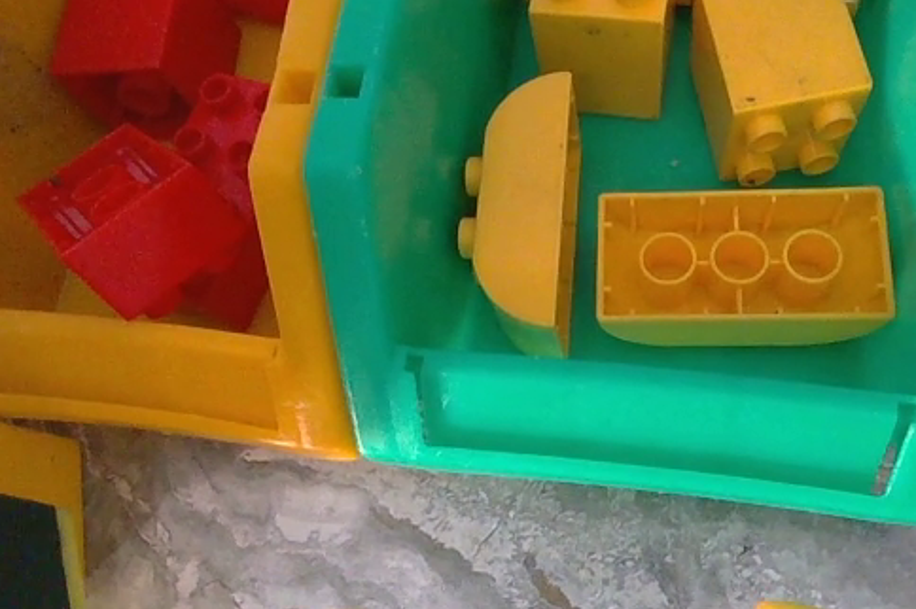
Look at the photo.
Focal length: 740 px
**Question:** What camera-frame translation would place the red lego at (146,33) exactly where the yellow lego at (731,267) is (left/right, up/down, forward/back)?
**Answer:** right by 14.9 cm; down by 6.5 cm; back by 2.2 cm

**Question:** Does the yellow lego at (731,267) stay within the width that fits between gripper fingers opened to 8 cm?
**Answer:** yep

